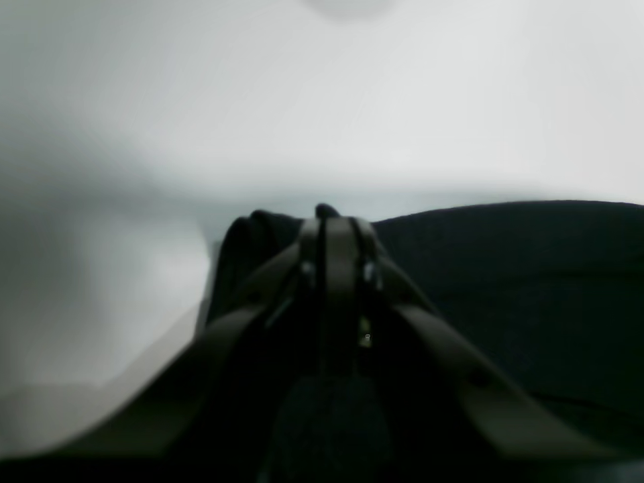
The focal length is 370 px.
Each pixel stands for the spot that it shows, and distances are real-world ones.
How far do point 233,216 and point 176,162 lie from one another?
0.160 feet

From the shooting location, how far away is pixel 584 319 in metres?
0.205

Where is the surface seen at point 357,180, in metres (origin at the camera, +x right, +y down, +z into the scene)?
(0.023, -0.039, 0.235)

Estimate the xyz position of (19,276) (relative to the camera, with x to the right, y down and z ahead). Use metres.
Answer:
(-0.169, 0.019, 0.206)

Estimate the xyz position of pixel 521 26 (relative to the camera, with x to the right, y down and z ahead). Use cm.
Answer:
(15.2, -16.3, 27.2)

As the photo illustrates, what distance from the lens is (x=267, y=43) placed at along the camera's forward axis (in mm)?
249

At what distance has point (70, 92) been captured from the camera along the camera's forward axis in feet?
0.752

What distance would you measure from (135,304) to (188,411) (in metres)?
0.177

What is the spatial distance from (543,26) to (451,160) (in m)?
0.141

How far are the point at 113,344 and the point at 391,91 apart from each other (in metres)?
0.233

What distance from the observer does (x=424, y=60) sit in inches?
10.14

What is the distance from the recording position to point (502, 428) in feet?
0.168

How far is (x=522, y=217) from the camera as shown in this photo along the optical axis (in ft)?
0.701

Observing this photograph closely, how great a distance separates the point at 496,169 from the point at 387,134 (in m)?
0.078

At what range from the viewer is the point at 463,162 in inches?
9.63

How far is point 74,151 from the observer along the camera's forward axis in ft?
0.730

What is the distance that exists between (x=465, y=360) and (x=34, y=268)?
23.5 centimetres

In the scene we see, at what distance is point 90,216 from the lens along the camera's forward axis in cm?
21.6
